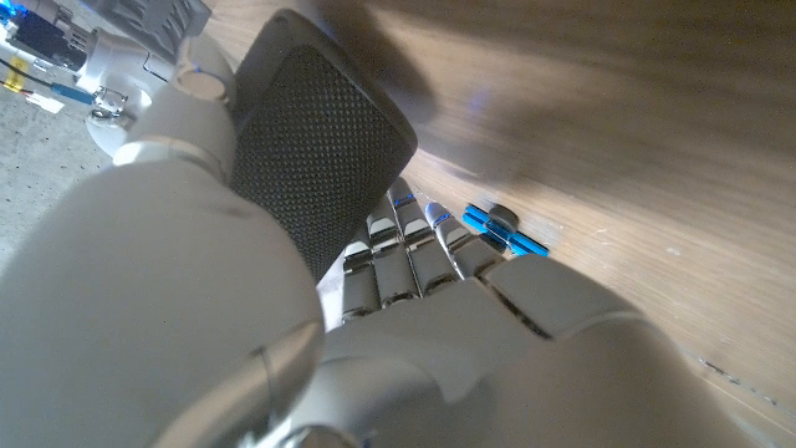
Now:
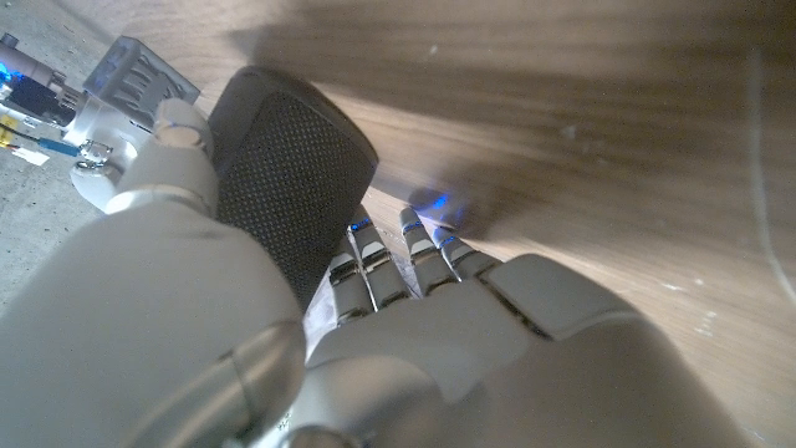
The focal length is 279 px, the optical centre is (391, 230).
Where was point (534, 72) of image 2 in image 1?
out of view
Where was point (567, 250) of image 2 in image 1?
[693, 225]
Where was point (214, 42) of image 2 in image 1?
out of view
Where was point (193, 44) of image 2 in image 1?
out of view
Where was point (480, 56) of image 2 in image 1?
out of view
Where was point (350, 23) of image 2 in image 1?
out of view
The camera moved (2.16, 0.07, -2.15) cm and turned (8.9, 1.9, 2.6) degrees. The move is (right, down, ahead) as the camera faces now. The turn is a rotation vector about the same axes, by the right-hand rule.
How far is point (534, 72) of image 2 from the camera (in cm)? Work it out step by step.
In image 1: out of view, so can't triangulate
Estimated depth ~ 5.2 cm
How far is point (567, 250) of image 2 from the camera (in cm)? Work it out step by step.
In image 1: (693, 225)
Lens distortion: small
Corrected for the turn = (693, 225) rotated by (-8.9, -1.9, -2.6) degrees = (676, 255)
Parallax in x = 676 - 567 = 109 px
Pixels from centre = 676 - 391 = 285 px
Depth = (focal length * move right - pixels from centre * move ahead) / parallax = (279 * 2.16 - 285 * (-2.15)) / 109 = (602.64 - (-612.75)) / 109 = 1215.39 / 109 = 11.2 cm
